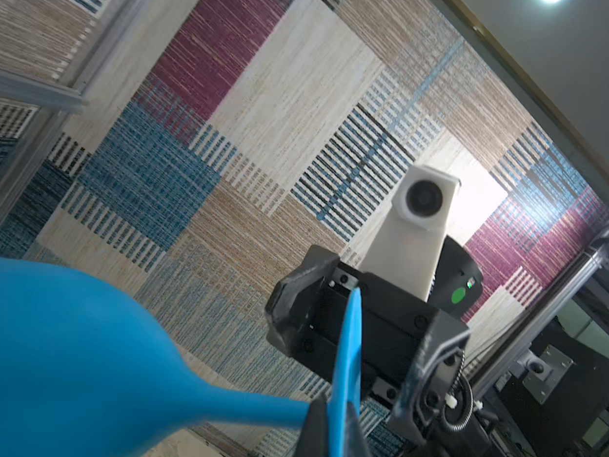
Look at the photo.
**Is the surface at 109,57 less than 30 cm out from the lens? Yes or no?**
no

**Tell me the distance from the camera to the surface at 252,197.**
68.3 cm

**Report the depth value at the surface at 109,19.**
61.3 cm

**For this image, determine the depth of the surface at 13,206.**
70.5 cm

